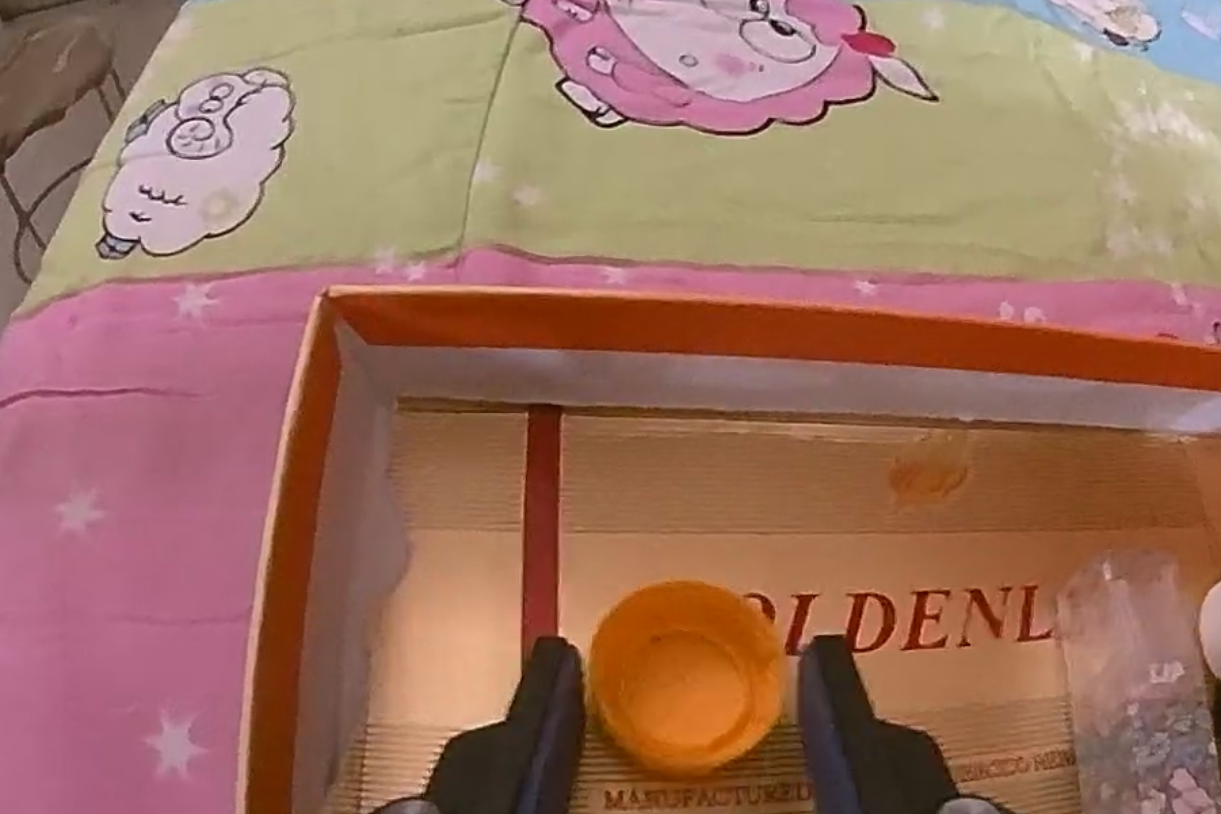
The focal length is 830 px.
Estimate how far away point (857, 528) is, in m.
0.150
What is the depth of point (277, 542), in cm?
10.4
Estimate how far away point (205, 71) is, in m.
0.194
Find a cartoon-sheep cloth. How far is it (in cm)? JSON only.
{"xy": [705, 151], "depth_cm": 20.1}
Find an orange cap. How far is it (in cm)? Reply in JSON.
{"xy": [690, 676], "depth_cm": 12.7}
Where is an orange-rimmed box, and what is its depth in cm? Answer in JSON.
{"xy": [880, 346], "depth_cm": 14.4}
